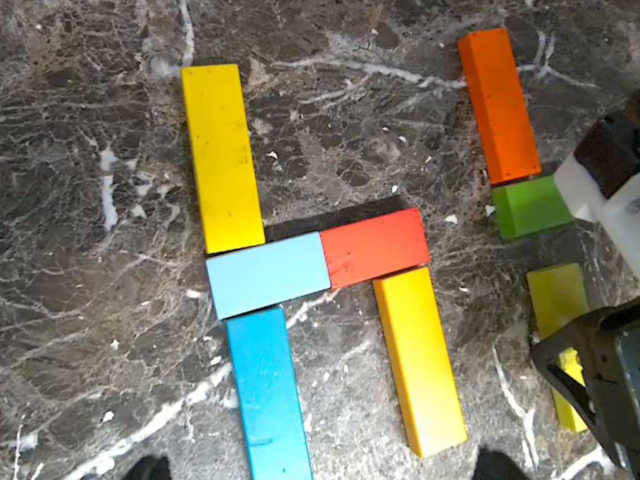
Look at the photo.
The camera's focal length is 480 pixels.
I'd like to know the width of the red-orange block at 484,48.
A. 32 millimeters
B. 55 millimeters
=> A. 32 millimeters
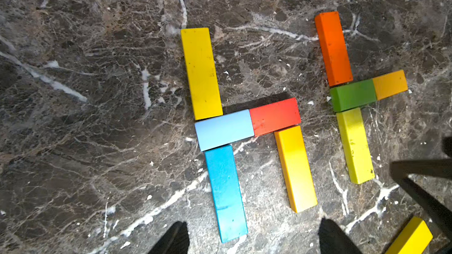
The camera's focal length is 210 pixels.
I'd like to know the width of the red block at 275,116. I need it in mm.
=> 29 millimeters
